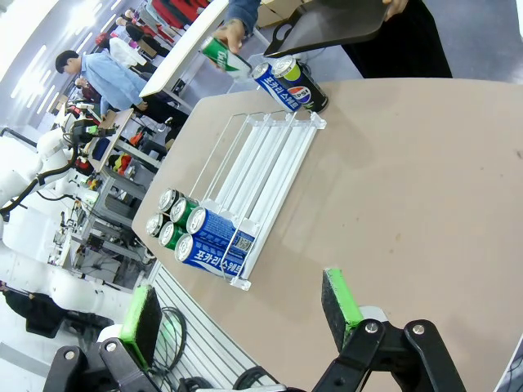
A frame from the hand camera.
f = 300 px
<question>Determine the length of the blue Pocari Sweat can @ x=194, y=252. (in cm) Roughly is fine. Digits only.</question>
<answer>13</answer>
